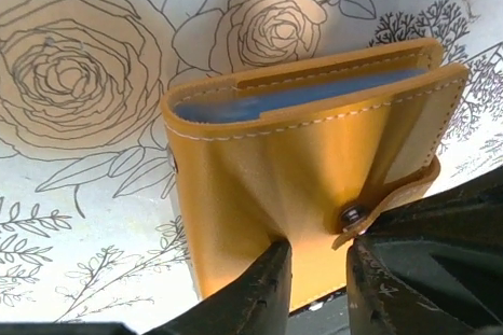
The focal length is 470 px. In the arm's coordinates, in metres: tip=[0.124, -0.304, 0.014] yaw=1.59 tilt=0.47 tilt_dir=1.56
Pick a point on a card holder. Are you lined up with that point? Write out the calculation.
Card holder: at (293, 148)
Going straight down, the gripper lands at: (313, 243)
Offset right in the image ~ -0.007 m
Offset up in the image ~ 0.049 m
Image right, in the arm's axes = (cos(yaw), sin(yaw)) = (cos(1.59), sin(1.59)) = (-0.019, 1.000)
Image up, in the arm's axes = (-sin(yaw), cos(yaw)) = (-1.000, -0.019)
Move = offset right * image right + offset up * image up = -0.007 * (-0.019, 1.000) + 0.049 * (-1.000, -0.019) = (-0.049, -0.008) m
Target = tip + move = (0.124, -0.304) + (-0.049, -0.008) = (0.075, -0.312) m
Distance to move = sqrt((-0.049)**2 + (-0.008)**2) = 0.050 m
Lined up (within 0.02 m)? 0.050 >= 0.02, so no
